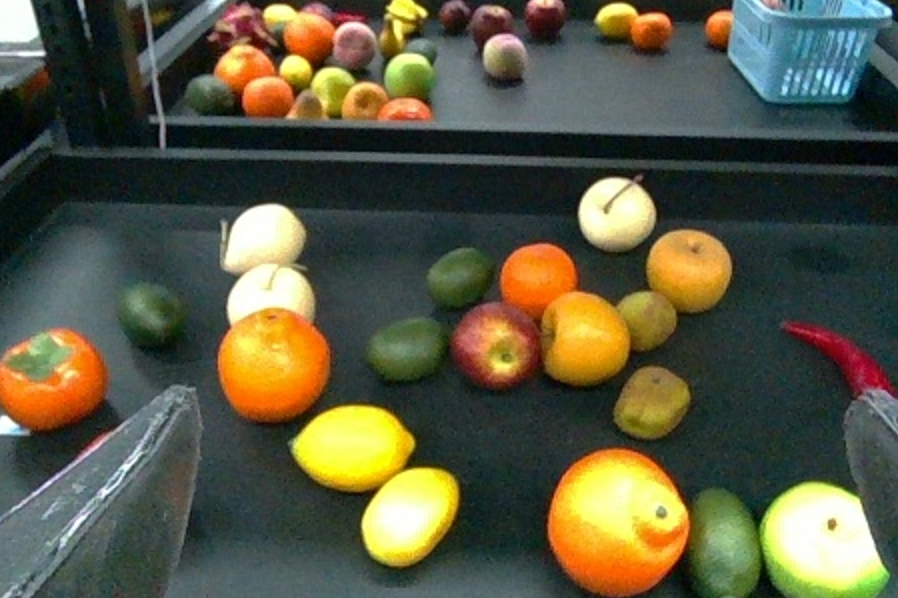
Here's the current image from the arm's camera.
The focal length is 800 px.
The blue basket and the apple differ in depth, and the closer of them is the apple.
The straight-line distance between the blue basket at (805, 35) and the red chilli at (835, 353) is 81.1 centimeters.
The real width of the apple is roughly 8.1 centimeters.
